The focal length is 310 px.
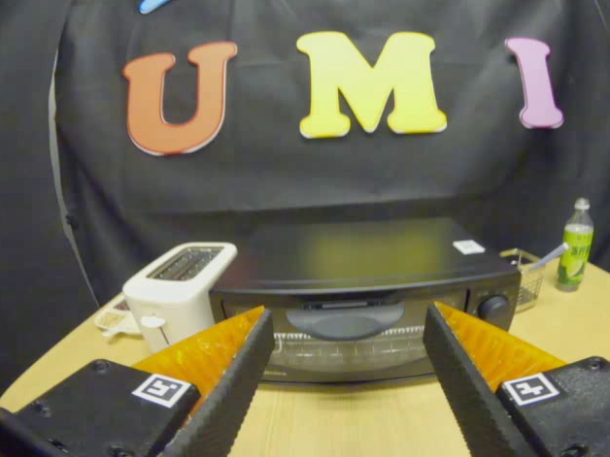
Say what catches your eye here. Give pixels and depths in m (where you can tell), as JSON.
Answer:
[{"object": "green bottle", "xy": [576, 244], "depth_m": 0.409}, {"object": "round knob", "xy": [493, 310], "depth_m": 0.267}, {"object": "small wire basket", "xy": [525, 277]}, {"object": "wooden table", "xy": [343, 441]}, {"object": "toaster oven", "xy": [362, 292], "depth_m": 0.282}, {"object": "white pop-up toaster", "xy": [178, 292], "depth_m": 0.351}]

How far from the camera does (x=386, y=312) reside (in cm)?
26.6

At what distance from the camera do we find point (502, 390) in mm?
63

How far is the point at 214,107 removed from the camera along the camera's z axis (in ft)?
2.08

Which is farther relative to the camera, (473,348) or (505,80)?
(505,80)

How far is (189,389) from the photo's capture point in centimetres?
7.6

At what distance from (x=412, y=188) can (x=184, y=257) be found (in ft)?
1.63

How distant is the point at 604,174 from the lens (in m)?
0.59

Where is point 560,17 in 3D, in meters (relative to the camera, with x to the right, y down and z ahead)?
(0.760, -0.719, 0.470)

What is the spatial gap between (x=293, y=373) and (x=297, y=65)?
681 mm

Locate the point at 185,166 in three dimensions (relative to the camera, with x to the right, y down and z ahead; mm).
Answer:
(-278, -152, 664)

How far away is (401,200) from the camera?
0.67 meters

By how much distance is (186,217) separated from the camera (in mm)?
691

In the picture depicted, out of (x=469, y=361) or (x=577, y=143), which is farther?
(x=577, y=143)

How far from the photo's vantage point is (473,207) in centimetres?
66.6

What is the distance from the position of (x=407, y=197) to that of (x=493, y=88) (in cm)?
39.8

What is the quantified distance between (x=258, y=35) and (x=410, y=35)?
37.5cm

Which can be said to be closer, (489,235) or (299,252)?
(299,252)
